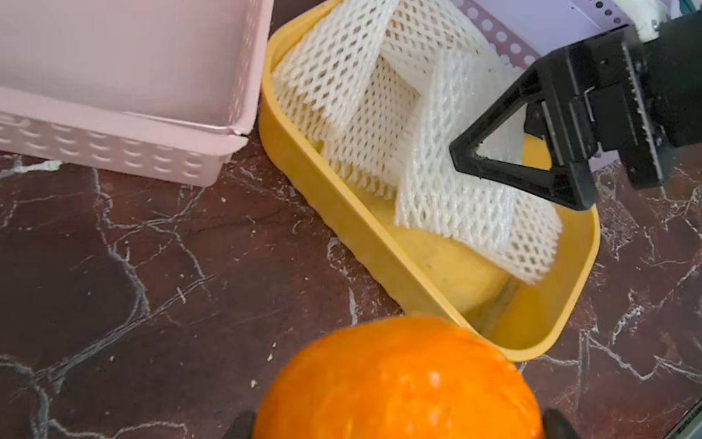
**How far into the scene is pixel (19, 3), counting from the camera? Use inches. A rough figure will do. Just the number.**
12

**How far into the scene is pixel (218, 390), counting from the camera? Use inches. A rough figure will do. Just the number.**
11

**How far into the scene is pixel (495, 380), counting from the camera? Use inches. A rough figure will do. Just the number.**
3

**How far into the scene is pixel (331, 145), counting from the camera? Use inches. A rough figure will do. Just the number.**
12

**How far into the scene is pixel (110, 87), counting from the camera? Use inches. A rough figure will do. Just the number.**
12

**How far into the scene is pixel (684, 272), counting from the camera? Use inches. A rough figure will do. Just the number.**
18

